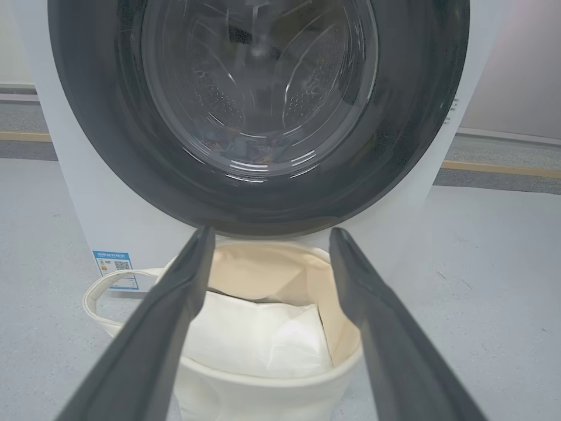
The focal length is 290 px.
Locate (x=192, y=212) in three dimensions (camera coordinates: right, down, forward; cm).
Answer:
(-13.6, 0.4, 44.2)

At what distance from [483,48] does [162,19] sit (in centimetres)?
40.6

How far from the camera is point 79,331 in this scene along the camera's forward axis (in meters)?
0.56

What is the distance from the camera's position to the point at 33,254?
0.72m

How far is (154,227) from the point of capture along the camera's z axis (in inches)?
19.77

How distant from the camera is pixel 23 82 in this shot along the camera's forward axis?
1.03 m

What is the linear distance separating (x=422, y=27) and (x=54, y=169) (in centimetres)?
128.9

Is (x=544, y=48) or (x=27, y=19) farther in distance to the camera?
(x=544, y=48)

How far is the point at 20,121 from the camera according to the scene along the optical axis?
39.99 inches

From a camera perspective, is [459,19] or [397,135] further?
[397,135]

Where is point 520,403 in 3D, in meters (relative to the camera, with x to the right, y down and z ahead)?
(0.453, 0.367, 0.520)

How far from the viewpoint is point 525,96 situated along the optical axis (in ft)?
4.25

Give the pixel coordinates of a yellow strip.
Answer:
(522, 170)

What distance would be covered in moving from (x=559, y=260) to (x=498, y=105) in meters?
0.81

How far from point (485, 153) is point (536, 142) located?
46.5cm

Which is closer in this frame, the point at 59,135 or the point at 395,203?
the point at 59,135

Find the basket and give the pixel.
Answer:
(259, 397)

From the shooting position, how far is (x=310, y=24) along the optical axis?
35.0 cm

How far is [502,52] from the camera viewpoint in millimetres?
1172
